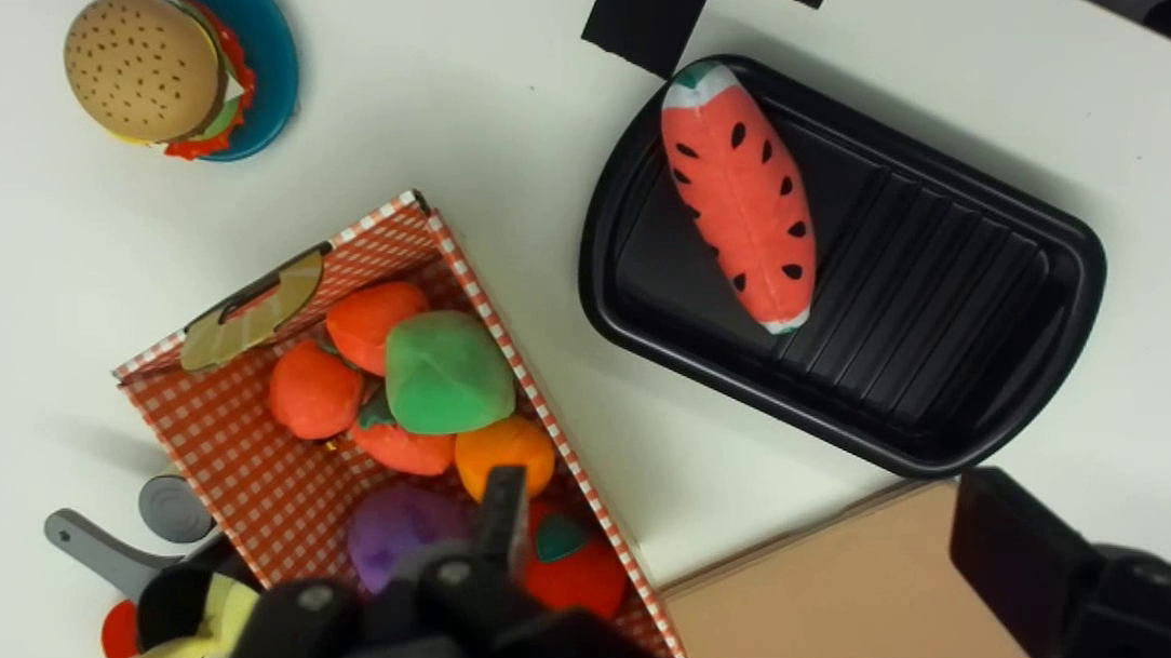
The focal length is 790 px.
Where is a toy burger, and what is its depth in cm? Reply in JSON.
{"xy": [148, 70], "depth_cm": 36.1}
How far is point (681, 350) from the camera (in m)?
0.422
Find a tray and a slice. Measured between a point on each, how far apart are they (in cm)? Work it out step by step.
Tray: pixel (927, 292), depth ≈ 42.0 cm
Slice: pixel (743, 204), depth ≈ 36.5 cm
Offset in the image plane ≈ 11.3 cm
Depth offset = 42.0 - 36.5 = 5.5 cm
Straight-line distance = √(offset in the image plane² + depth offset²) = √(11.3² + 5.5²) = 12.6 cm
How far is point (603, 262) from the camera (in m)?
0.409
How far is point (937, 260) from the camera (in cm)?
41.3
